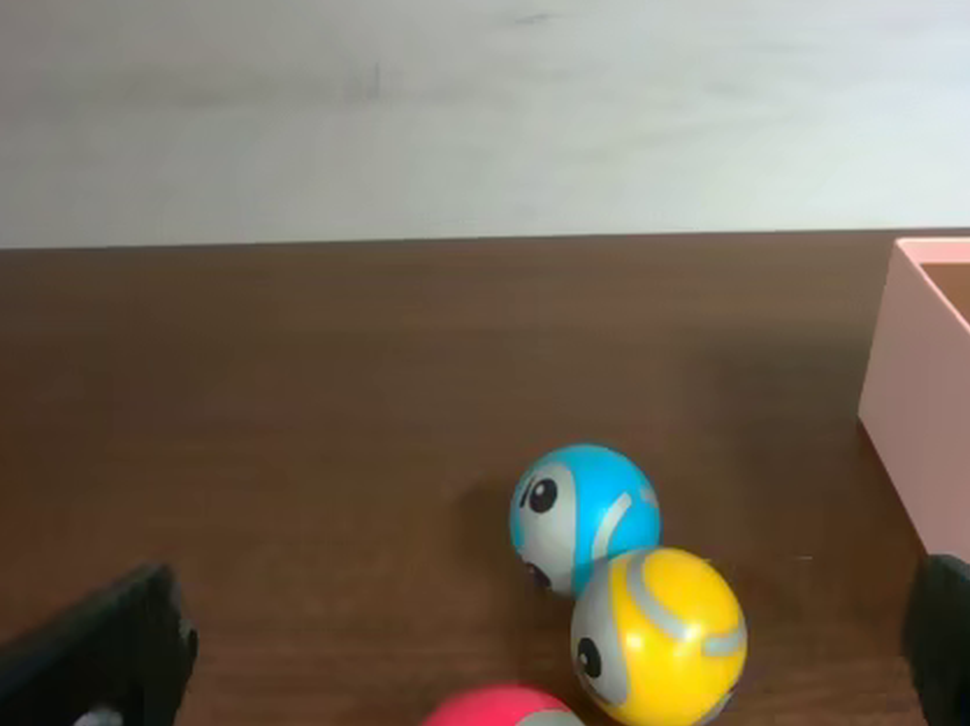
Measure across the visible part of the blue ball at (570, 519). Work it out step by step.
Real span ≈ 5.7 cm
Edge pixels: (518, 554), (642, 473)
Span in pixels = √((642 − 518)² + (554 − 473)²) = 148 px
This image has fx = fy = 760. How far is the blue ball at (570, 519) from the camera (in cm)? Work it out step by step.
Distance = focal length × real span / span in pixels = 760 × 5.7 / 148 = 29.3 cm
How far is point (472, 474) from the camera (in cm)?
37.3
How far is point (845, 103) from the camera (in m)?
0.57
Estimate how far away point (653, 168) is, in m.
0.60
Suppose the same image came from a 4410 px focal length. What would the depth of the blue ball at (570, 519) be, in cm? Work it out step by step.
Distance = focal length × real span / span in pixels = 4410 × 5.7 / 148 = 169.8 cm
